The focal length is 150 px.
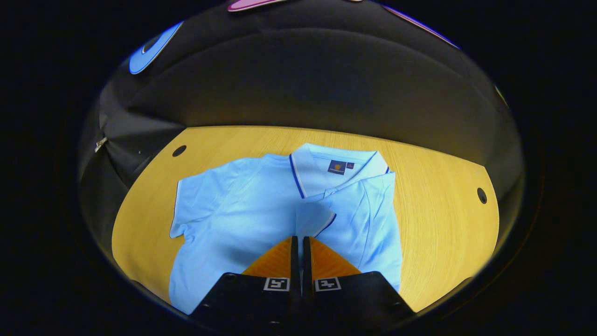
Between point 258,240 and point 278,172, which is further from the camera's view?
point 278,172

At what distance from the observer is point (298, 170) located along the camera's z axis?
236 millimetres

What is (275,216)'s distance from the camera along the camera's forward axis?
0.609 ft

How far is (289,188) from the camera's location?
0.216 m

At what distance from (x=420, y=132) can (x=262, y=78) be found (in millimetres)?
325

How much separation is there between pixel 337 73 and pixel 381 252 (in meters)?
0.279

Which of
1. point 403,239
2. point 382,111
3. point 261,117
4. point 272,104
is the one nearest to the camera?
point 403,239

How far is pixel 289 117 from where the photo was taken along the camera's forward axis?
0.956 ft

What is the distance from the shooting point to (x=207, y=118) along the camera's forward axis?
1.093 feet

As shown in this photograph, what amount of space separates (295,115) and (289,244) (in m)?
0.261

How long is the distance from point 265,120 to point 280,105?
7.1cm

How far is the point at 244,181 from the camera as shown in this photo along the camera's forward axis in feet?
0.742

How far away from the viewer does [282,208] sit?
0.635 feet

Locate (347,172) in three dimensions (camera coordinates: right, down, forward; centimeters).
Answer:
(7.7, 0.1, 23.1)

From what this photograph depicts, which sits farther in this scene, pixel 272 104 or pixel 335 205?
pixel 272 104

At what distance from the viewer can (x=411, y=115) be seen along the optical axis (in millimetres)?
194

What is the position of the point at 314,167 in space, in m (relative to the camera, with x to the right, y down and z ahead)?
(0.025, -0.008, 0.239)

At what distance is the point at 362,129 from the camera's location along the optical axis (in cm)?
27.2

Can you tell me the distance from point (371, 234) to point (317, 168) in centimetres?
13.8

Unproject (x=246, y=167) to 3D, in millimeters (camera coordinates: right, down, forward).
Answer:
(-90, -9, 246)

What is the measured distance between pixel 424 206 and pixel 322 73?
0.274 metres

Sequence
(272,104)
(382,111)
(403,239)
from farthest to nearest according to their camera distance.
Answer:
1. (272,104)
2. (382,111)
3. (403,239)

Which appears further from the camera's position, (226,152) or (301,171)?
(226,152)
